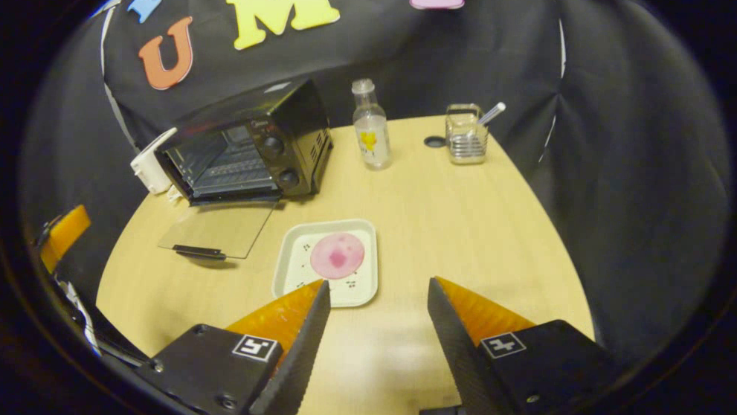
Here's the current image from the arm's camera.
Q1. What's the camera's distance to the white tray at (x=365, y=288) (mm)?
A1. 285

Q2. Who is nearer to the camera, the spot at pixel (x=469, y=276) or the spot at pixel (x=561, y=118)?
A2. spot at pixel (x=469, y=276)

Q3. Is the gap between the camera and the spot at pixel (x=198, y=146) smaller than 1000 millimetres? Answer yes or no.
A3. Yes

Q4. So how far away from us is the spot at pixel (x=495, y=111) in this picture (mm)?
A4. 309

